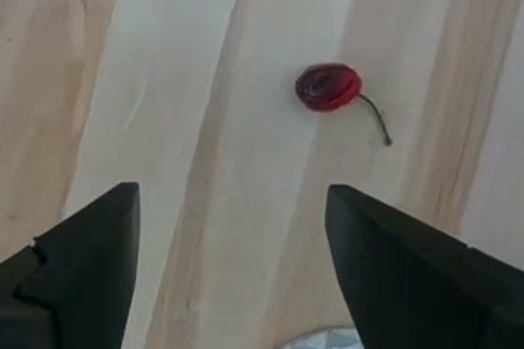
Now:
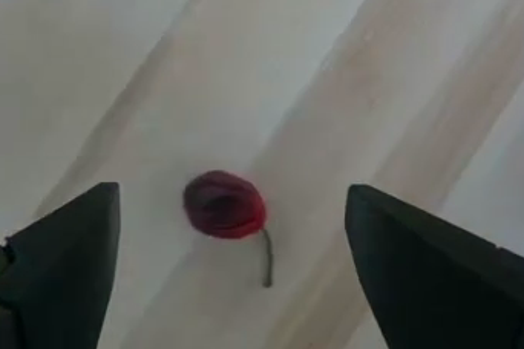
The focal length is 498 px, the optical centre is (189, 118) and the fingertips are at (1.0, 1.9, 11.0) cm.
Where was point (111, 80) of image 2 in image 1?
[216, 28]
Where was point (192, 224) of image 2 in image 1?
[309, 108]
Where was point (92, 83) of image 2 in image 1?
[204, 35]
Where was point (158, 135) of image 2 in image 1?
[264, 53]
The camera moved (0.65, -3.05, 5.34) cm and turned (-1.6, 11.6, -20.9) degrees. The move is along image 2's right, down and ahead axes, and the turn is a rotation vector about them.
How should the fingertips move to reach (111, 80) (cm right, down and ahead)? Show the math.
Same point in image 1: (216, 28)
Lens distortion: small
Without the rotation = (216, 28) rotated by (1.6, -11.6, 20.9) degrees = (150, 11)
Disparity in y = 11 - 80 = -69 px
Pixels from centre = 11 - 118 = -107 px
Depth = (focal length * move down - pixels from centre * move ahead) / disparity = (498 * (-3.05) - (-107) * 5.34) / (-69) = (-1518.9 - (-571.38)) / (-69) = -947.52 / (-69) = 13.7 cm
Right of the camera = (x - centre x) * depth / focal length = (111 - 189) * 13.7 / 498 = -2.1 cm
Down from the camera = (y - centre y) * depth / focal length = (80 - 118) * 13.7 / 498 = -1.0 cm
From the fingertips = (right, down, depth) - fingertips = (-2.1, -1.0, 13.7) - (1.0, 1.9, 11.0) = (-3.1, -2.9, 2.7) cm
Between the fingers? no
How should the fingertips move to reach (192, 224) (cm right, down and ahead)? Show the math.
Same point in image 1: (309, 108)
Lens distortion: small
Without the rotation = (309, 108) rotated by (1.6, -11.6, 20.9) degrees = (206, 119)
Disparity in y = 119 - 224 = -105 px
Pixels from centre = 119 - 118 = 1 px
Depth = (focal length * move down - pixels from centre * move ahead) / disparity = (498 * (-3.05) - 1 * 5.34) / (-105) = (-1518.9 - 5.34) / (-105) = -1524.24 / (-105) = 14.5 cm
Right of the camera = (x - centre x) * depth / focal length = (192 - 189) * 14.5 / 498 = 0.1 cm
Down from the camera = (y - centre y) * depth / focal length = (224 - 118) * 14.5 / 498 = 3.1 cm
From the fingertips = (right, down, depth) - fingertips = (0.1, 3.1, 14.5) - (1.0, 1.9, 11.0) = (-0.9, 1.2, 3.5) cm
Between the fingers? no
